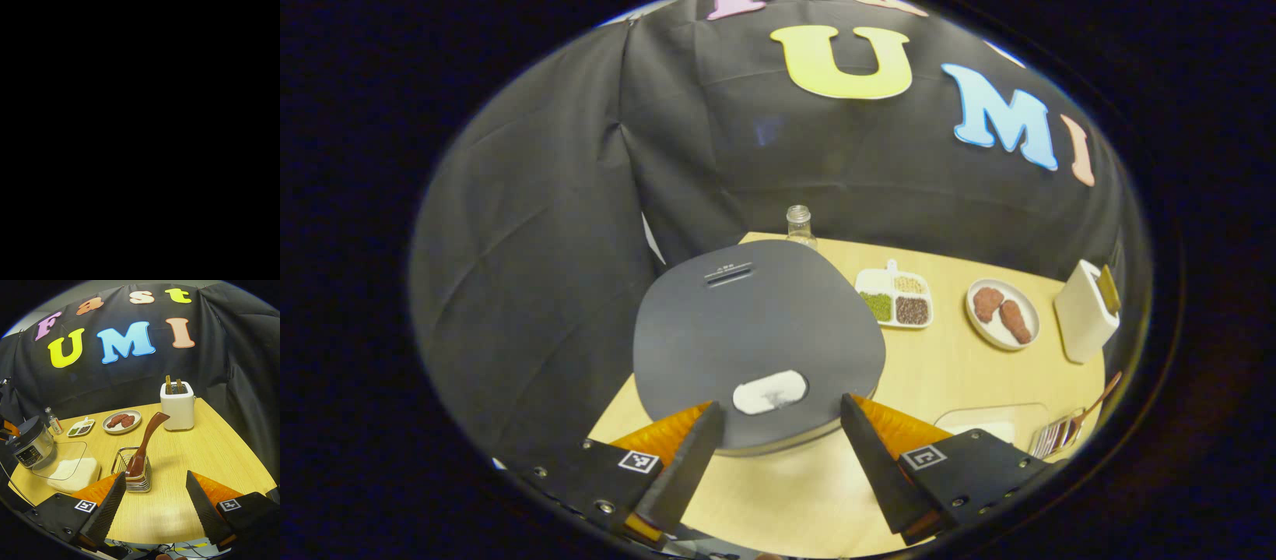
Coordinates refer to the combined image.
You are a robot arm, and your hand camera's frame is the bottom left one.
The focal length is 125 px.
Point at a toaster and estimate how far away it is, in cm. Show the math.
Location: (178, 405)
Opposite edges: (161, 406), (193, 404)
Span in the image = √((193 − 161)² + (406 − 404)²) = 32 px
Physical span ≈ 11.5 cm
Depth = focal length × physical span ÷ span in the image = 125 × 11.5 ÷ 32 = 44.9 cm
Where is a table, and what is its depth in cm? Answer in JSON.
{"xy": [201, 451], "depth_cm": 37.2}
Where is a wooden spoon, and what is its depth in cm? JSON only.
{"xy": [146, 443], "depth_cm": 27.4}
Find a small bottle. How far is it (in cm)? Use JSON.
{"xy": [53, 422], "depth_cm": 57.7}
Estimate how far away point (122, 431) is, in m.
0.525
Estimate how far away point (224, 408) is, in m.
0.779
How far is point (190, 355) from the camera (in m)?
0.692
